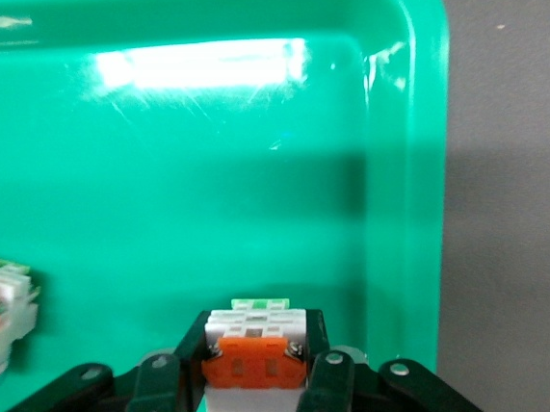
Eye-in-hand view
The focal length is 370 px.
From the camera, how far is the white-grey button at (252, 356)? ~4.9 inches
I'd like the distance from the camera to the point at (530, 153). ~6.3 inches
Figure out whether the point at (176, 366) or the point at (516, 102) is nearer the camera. The point at (176, 366)
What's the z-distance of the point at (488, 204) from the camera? ~6.5 inches
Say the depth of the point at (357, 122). ~6.3 inches
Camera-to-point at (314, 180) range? ~6.6 inches
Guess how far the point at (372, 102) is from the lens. ~6.1 inches
